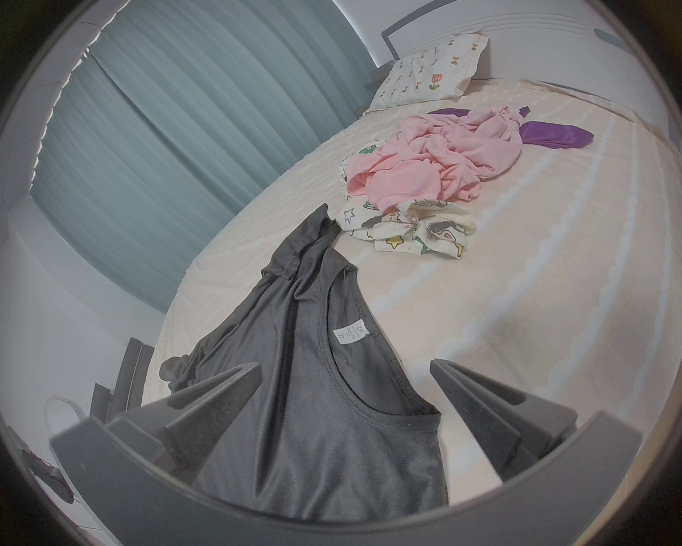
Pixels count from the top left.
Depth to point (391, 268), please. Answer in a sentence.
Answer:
The camera is 21 cm from point (391, 268).
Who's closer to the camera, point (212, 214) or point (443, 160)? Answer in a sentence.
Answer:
Point (443, 160) sits closer.
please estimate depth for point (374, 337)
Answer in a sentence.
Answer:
It's 17 cm away.
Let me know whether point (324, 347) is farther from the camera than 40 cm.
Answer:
no
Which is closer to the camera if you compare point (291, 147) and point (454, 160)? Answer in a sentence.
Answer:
The closer one is point (454, 160).
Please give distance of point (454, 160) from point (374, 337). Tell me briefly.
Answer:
Around 24 cm, point to point.
